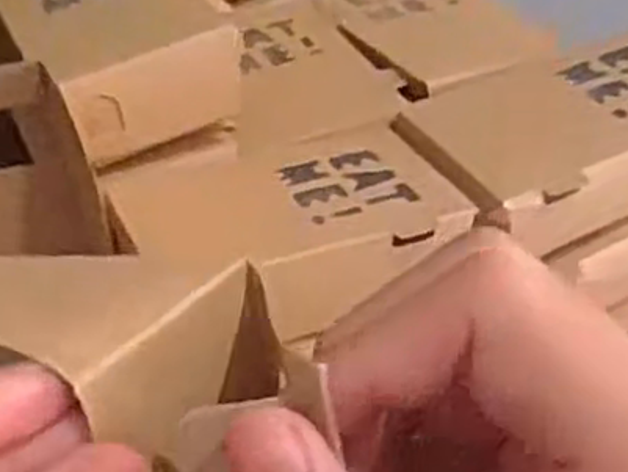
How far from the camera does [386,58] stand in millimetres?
570

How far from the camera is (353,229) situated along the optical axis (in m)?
0.444

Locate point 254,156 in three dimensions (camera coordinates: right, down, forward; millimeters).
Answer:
(-28, -37, 501)

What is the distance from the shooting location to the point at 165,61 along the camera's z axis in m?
0.478

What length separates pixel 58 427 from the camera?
15.8 centimetres

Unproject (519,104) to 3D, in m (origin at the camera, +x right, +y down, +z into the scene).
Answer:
(0.099, -0.063, 0.516)

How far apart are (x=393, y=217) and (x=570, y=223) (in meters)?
0.084

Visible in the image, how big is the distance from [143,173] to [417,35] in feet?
0.617

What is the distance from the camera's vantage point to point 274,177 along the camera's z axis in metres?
0.480

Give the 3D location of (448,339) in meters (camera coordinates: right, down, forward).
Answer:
(0.019, 0.015, 0.147)

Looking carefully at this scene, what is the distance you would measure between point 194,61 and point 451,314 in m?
0.358

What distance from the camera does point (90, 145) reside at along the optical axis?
47.7 cm

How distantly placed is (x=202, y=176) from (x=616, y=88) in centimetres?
20.5

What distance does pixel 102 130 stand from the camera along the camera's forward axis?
18.81 inches

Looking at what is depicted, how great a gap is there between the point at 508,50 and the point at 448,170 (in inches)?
4.48

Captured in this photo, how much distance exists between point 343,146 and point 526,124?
87mm

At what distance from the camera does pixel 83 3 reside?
0.528 metres

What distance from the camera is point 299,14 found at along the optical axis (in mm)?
619
